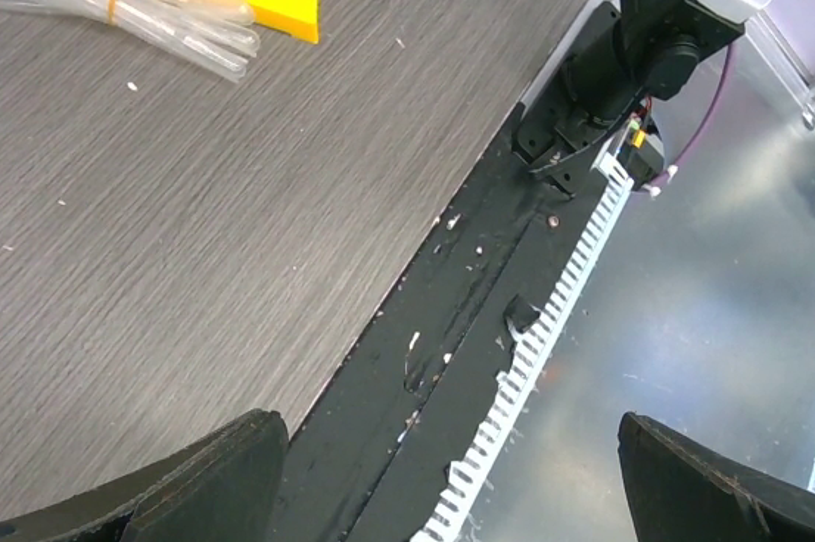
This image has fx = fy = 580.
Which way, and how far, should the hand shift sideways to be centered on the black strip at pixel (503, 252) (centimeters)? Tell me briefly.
About 3.5 centimetres to the right, I think.
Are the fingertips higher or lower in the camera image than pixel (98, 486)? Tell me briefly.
The fingertips are higher in the camera image.
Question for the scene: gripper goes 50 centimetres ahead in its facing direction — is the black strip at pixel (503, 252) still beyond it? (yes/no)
No.
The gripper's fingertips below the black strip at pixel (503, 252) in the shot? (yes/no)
Yes.
